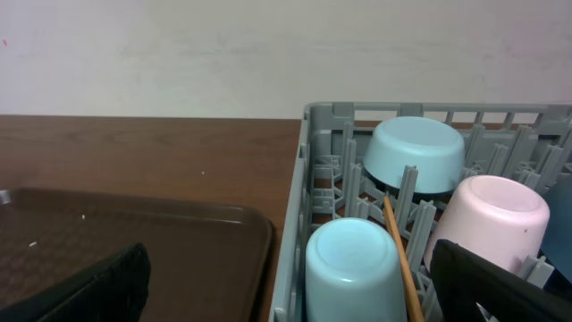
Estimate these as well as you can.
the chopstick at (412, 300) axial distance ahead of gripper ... 9.2 cm.
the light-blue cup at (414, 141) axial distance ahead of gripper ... 22.1 cm.
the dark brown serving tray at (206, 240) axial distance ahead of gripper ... 18.5 cm.
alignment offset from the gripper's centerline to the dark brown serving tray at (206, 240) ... Left 8.8 cm, then down 14.5 cm.
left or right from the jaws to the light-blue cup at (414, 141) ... Right.
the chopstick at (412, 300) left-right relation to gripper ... Right.
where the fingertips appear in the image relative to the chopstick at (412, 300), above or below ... Above.
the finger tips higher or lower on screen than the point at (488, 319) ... Higher.
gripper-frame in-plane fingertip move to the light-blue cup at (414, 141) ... Right 13.9 cm, then down 4.1 cm.
